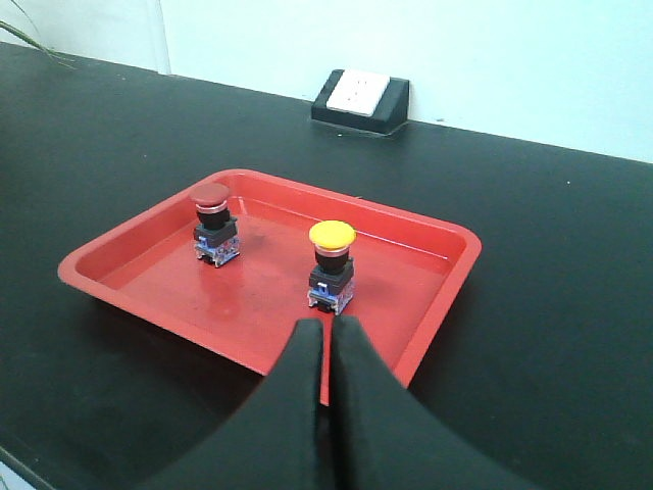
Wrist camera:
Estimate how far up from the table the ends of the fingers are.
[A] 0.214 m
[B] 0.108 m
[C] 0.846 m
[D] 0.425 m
[A]
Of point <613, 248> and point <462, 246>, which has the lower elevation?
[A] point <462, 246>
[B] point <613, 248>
[B]
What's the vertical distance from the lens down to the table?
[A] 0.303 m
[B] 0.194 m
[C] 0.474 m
[A]
